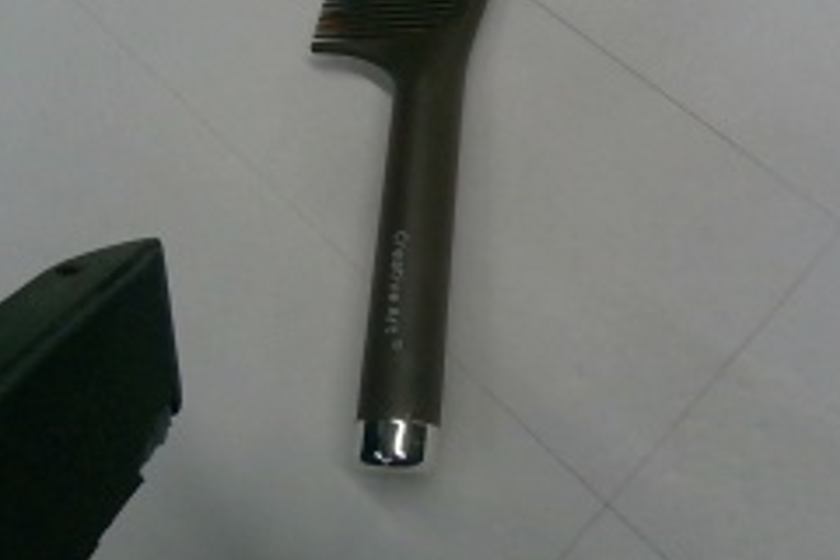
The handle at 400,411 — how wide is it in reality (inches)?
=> 0.7 inches
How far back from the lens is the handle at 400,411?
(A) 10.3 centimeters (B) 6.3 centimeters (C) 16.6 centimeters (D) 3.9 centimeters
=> (C) 16.6 centimeters
